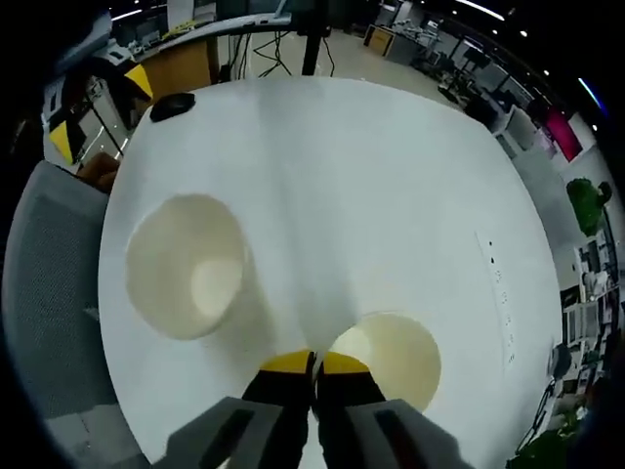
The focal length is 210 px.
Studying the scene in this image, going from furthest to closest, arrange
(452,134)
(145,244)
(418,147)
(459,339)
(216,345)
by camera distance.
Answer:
1. (452,134)
2. (418,147)
3. (459,339)
4. (216,345)
5. (145,244)

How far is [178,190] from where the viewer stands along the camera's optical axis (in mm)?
213

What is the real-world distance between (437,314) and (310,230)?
190 millimetres

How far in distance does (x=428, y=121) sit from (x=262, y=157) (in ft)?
1.372

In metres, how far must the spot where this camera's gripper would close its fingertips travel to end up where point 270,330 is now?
0.079

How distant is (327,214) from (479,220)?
0.971ft

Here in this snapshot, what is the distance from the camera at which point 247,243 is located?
206 mm

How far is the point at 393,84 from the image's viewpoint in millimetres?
1820

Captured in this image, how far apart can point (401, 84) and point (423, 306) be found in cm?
293.2

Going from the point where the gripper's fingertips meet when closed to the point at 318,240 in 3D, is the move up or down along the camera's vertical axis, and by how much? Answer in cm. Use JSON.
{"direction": "up", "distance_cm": 6.6}

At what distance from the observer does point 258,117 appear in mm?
275

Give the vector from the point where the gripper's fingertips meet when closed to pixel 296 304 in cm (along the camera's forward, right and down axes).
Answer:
(6.7, -2.8, -0.3)

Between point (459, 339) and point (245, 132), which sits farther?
point (245, 132)

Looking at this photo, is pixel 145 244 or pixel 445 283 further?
pixel 445 283

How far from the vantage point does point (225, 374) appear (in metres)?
0.161

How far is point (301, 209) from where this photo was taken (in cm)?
22.9

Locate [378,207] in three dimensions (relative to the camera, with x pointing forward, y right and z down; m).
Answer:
(0.247, 0.083, -0.055)

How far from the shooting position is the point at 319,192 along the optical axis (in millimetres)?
240

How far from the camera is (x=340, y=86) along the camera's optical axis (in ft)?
1.165

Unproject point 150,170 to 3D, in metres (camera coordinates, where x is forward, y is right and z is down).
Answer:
(0.216, -0.241, -0.119)

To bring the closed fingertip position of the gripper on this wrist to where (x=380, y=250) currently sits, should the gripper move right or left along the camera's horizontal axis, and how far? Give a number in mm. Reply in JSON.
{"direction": "right", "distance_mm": 66}

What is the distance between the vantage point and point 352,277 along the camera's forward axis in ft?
0.699

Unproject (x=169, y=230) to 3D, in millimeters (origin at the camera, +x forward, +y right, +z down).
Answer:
(106, -90, -13)

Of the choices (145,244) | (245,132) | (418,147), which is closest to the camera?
(145,244)

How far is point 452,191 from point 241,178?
34.0cm

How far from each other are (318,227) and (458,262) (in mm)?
211
